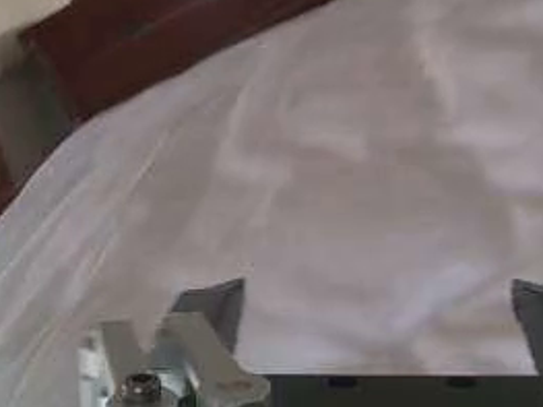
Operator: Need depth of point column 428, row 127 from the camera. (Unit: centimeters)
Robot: Roughly 70.2 centimeters from the viewpoint.
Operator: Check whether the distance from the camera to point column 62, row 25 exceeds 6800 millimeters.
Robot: Nope.
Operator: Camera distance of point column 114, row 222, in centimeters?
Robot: I'd say 92.8 centimeters.
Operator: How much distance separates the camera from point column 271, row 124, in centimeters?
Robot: Roughly 96.2 centimeters.
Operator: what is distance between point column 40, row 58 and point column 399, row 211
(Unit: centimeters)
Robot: Estimated: 285.0 centimeters.
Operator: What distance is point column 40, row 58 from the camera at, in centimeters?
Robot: Somewhere near 320.8 centimeters.
